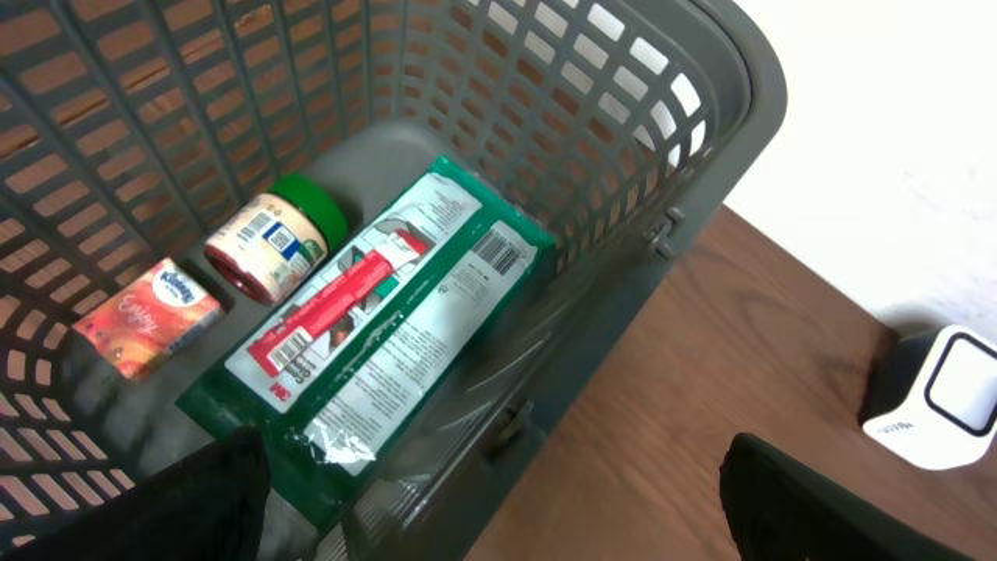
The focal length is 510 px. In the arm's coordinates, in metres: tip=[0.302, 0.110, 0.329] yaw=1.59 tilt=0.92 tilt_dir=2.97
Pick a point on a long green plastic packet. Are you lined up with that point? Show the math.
Long green plastic packet: at (391, 343)
Where the gripper would land if lowered vertically: (445, 481)
Error right in the image ≈ -0.013 m
Error up in the image ≈ 0.116 m
Image right, in the arm's axes = (cos(yaw), sin(yaw)) = (cos(1.59), sin(1.59)) = (-0.019, 1.000)
Image up, in the arm's axes = (-sin(yaw), cos(yaw)) = (-1.000, -0.019)
Move = error right × image right + error up × image up = -0.013 × (-0.019, 1.000) + 0.116 × (-1.000, -0.019) = (-0.116, -0.015) m
New position = tip + move = (0.302, 0.110) + (-0.116, -0.015) = (0.186, 0.095) m
Distance to move = √((-0.116)² + (-0.015)²) = 0.117 m
Lined up (within 0.02 m)? 0.117 ≥ 0.02, so no
